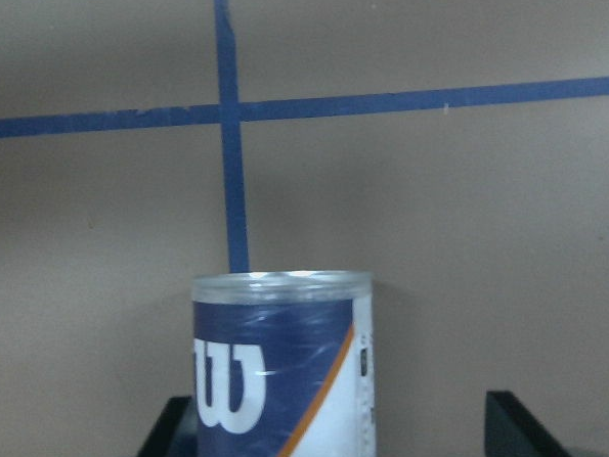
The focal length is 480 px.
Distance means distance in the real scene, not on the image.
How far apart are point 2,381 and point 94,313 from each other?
5.6cm

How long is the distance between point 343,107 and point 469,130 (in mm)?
65

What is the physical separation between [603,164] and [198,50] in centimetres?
21.6

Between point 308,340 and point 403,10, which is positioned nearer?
point 308,340

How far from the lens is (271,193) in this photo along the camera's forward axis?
0.789 ft

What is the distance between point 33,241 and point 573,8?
0.30m

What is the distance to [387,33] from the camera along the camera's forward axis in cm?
24.7

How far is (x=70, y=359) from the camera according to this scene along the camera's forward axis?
234 mm

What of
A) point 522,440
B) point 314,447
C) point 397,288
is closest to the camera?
point 522,440

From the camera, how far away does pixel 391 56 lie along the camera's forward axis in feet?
0.81

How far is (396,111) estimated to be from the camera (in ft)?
0.80

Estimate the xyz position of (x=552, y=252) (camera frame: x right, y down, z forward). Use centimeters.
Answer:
(12.6, 1.2, 24.1)

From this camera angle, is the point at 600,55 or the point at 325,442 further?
the point at 600,55

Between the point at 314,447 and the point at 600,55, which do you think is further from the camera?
the point at 600,55

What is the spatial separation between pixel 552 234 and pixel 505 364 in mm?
70

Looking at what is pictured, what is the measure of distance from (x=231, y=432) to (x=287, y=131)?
145mm

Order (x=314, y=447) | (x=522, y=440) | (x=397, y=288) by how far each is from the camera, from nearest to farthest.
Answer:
(x=522, y=440) < (x=314, y=447) < (x=397, y=288)

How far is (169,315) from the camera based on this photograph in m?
0.24

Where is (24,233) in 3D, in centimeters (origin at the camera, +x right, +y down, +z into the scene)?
(-14.1, 0.3, 23.7)

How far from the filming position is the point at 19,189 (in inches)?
9.39

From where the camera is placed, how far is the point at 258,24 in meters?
0.25

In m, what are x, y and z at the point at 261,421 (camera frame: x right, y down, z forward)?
(-0.015, 0.066, 0.160)

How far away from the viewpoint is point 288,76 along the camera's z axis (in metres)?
0.24
